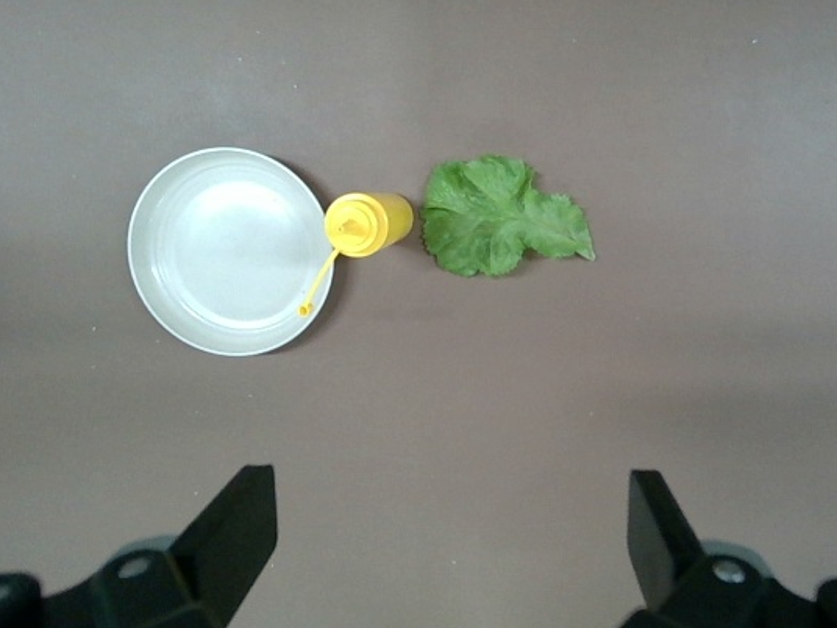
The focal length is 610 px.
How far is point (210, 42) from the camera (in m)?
0.571
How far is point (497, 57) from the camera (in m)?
0.560
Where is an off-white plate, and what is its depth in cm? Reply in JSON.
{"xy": [228, 241], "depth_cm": 58.4}
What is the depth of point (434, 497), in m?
0.615
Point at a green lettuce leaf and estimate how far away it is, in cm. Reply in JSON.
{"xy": [484, 214], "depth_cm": 55.9}
